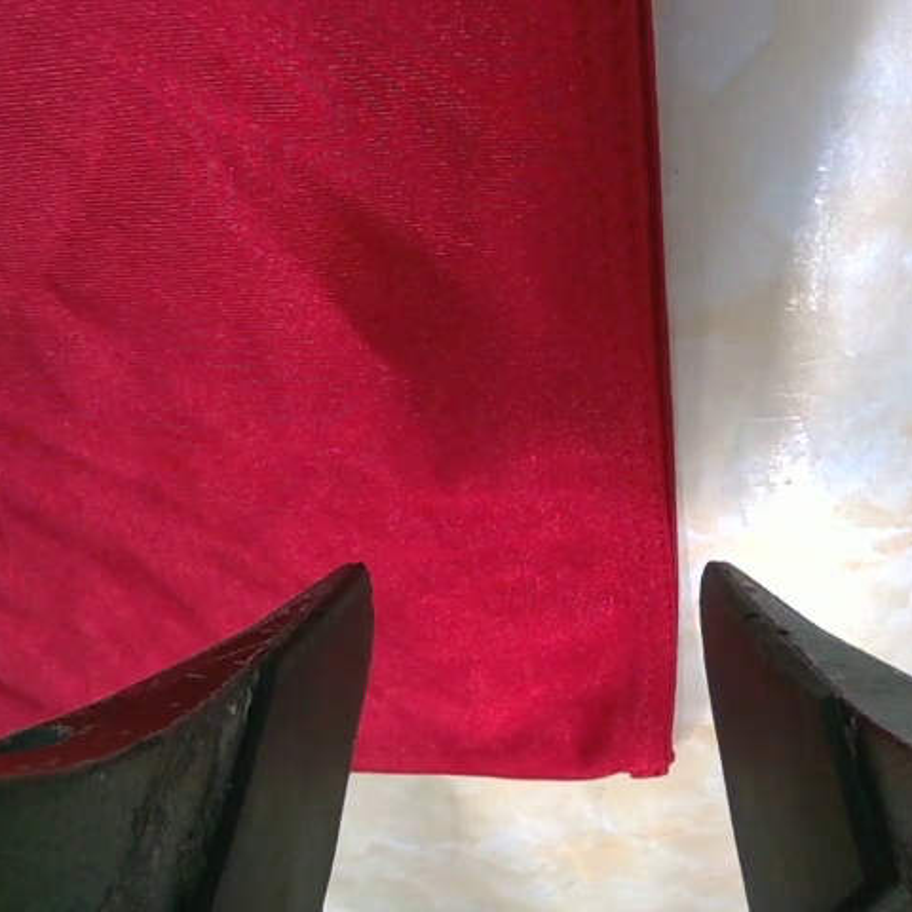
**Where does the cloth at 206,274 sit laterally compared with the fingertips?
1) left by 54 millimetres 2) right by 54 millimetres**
1

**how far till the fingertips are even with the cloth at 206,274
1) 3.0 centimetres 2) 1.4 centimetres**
1

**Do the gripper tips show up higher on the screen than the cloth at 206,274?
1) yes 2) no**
2

